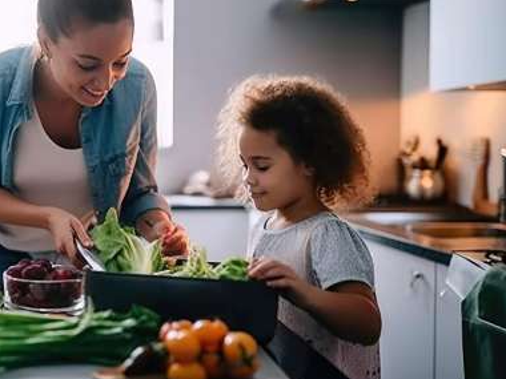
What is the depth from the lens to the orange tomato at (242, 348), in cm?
103.1
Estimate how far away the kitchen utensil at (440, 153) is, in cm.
370.1
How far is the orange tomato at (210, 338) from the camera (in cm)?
104.3
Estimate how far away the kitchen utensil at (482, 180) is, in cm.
331.6
